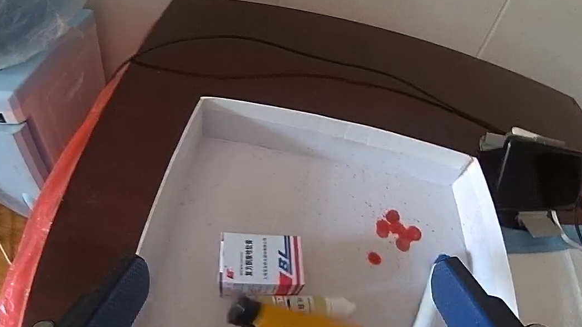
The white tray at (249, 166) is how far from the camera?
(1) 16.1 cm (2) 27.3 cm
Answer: 2
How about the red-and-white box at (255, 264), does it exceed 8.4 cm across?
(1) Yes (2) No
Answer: 2
